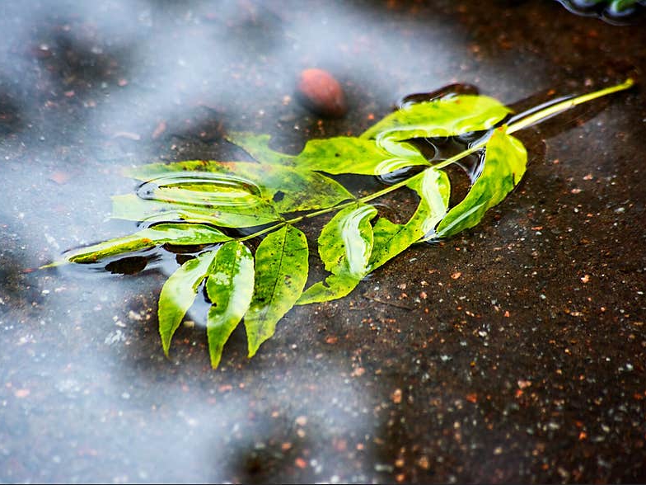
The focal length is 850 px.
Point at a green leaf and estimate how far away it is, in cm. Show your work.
Position in the image: (241, 185)
Endpoints: (129, 173), (350, 193)
Apparent span = sqrt((350 - 129)**2 + (193 - 173)**2) = 222 px
True span ~ 7.8 cm
Distance from the camera = focal length * true span / apparent span = 850 * 7.8 / 222 = 29.9 cm
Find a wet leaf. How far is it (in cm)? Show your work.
Position in the image: (313, 198)
Endpoints: (53, 264), (630, 82)
Apparent span = sqrt((630 - 53)**2 + (264 - 82)**2) = 605 px
True span ~ 20.8 cm
Distance from the camera = focal length * true span / apparent span = 850 * 20.8 / 605 = 29.2 cm
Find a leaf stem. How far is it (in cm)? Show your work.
Position in the image: (462, 154)
Endpoints: (238, 240), (630, 78)
Apparent span = sqrt((630 - 238)**2 + (240 - 78)**2) = 424 px
True span ~ 17.0 cm
Distance from the camera = focal length * true span / apparent span = 850 * 17.0 / 424 = 34.1 cm
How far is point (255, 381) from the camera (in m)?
0.26
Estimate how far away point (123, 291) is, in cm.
28.2
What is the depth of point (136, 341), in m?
0.27
